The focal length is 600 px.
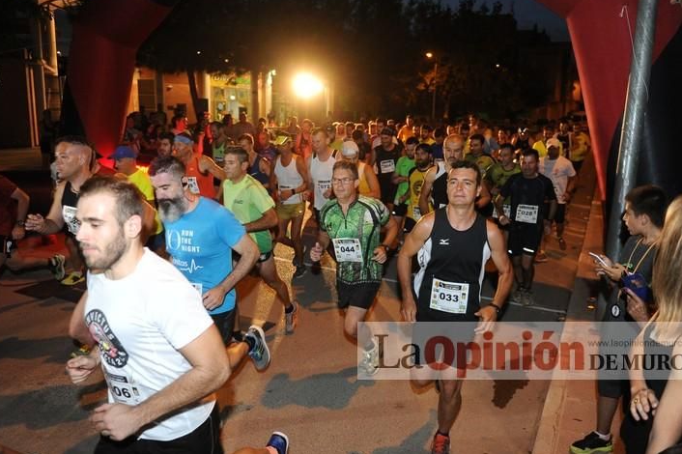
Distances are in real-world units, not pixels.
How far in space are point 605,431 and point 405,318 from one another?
1.57 meters

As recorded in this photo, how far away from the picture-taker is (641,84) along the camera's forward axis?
15.6 feet

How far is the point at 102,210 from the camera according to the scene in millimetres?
2424

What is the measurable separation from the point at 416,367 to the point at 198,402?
2049mm

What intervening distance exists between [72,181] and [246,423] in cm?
273

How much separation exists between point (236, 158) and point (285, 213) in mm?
2855

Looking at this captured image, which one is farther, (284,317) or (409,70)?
(409,70)

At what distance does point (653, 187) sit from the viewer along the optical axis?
3653 millimetres

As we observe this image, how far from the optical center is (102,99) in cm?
996

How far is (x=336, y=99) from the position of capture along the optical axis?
48.7 metres

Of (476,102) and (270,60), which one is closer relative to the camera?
(270,60)

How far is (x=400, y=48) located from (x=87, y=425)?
4393cm

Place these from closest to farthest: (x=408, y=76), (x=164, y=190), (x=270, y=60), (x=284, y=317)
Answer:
(x=164, y=190), (x=284, y=317), (x=270, y=60), (x=408, y=76)

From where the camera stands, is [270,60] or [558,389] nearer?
[558,389]

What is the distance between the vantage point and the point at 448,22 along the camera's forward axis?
1935 inches

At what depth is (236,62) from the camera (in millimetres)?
30748

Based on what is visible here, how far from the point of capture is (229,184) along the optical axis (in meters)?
6.38

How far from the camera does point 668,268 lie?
237cm

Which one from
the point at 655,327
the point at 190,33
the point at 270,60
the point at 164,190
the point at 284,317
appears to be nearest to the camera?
the point at 655,327

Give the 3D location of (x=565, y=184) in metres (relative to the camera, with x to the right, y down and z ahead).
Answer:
(4.00, -0.76, 10.73)

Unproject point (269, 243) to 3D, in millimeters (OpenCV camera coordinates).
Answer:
(-761, 181, 6461)

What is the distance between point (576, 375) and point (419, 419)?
1.67 meters

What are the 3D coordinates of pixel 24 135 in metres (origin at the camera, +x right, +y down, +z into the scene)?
(-14.27, -4.12, 27.19)
